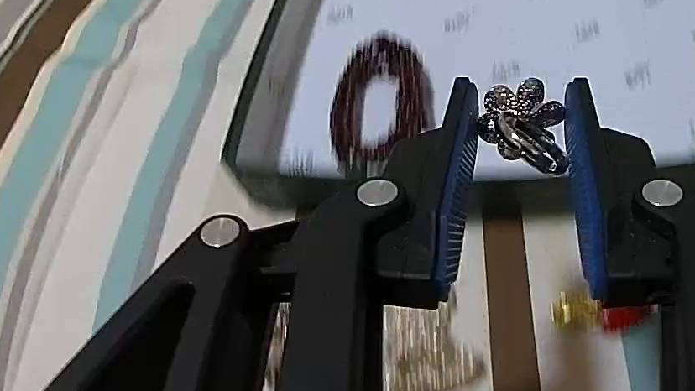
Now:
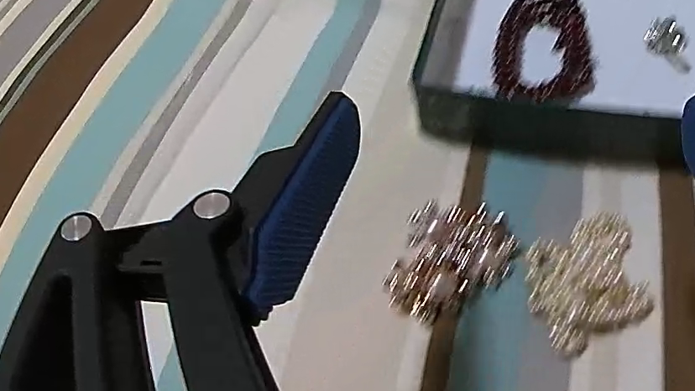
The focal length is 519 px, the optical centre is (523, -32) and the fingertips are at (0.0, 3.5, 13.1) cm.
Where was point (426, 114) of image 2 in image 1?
[253, 193]
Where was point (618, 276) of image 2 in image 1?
[441, 342]
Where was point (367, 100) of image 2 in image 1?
[203, 181]
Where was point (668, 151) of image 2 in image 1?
[490, 204]
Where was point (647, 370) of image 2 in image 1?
out of view
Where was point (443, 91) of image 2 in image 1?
[270, 163]
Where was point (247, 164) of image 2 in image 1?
[106, 260]
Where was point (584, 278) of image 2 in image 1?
[400, 350]
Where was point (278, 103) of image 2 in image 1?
[131, 191]
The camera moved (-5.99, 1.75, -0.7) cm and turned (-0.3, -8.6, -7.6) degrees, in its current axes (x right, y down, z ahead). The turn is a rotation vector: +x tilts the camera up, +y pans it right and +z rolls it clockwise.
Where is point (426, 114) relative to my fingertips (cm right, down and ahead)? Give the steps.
In image 1: (253, 193)
Lens distortion: too large to triangulate
Estimated depth ≈ 20.7 cm
Right of the camera ≈ -4.0 cm
Down from the camera ≈ 6.1 cm
Offset = (right, down, depth) − fingertips = (-4.0, 6.1, 20.7) − (0.0, 3.5, 13.1) = (-4.0, 2.6, 7.6) cm
Between the fingers? no
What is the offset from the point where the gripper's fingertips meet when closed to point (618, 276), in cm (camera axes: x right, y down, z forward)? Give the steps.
In image 1: (441, 342)
Lens distortion: too large to triangulate
Estimated depth ≈ 16.0 cm
Right of the camera ≈ 3.4 cm
Down from the camera ≈ 11.0 cm
Offset = (right, down, depth) − fingertips = (3.4, 11.0, 16.0) − (0.0, 3.5, 13.1) = (3.4, 7.5, 2.9) cm
Between the fingers? no
